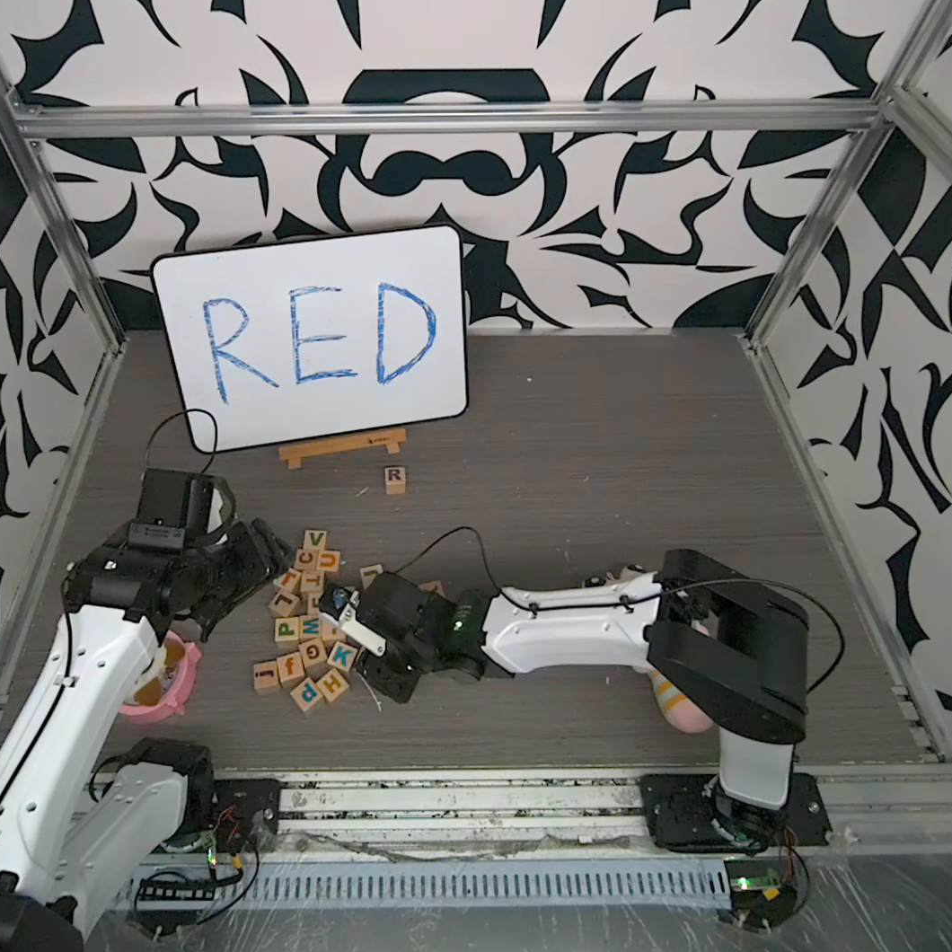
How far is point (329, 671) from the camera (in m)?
0.834
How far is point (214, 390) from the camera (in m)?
0.959
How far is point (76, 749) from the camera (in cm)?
45.1
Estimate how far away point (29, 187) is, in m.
1.004
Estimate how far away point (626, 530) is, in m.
0.982
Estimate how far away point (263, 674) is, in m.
0.830
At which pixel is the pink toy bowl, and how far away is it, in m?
(163, 688), 0.800 m
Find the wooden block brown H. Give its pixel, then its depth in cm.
(331, 685), 81.9 cm
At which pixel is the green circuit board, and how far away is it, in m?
(753, 885), 0.723 m
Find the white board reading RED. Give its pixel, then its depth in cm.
(295, 341), 95.3 cm
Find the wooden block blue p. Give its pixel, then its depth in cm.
(305, 694), 81.6 cm
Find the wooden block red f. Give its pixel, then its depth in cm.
(290, 666), 83.6 cm
